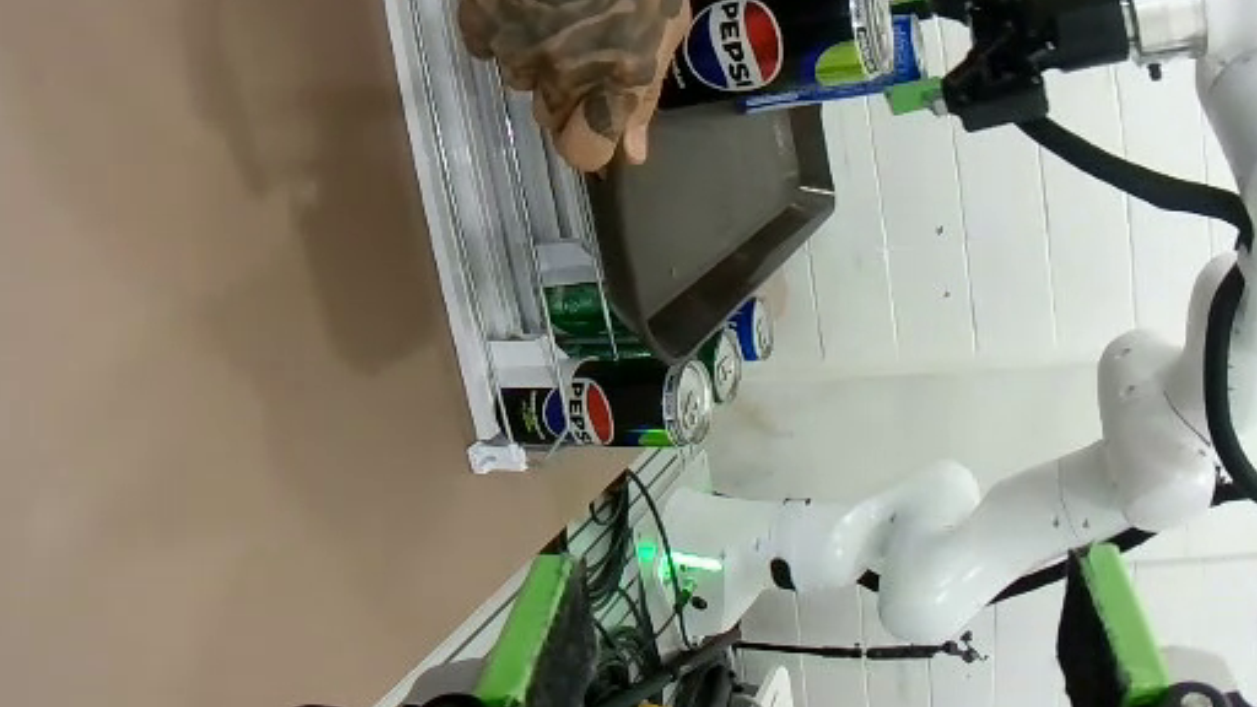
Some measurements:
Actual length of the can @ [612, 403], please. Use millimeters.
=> 136
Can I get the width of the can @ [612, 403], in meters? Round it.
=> 0.05
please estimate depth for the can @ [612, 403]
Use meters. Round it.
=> 0.53
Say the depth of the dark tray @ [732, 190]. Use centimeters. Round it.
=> 62
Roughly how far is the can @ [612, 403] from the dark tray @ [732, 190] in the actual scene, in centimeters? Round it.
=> 18
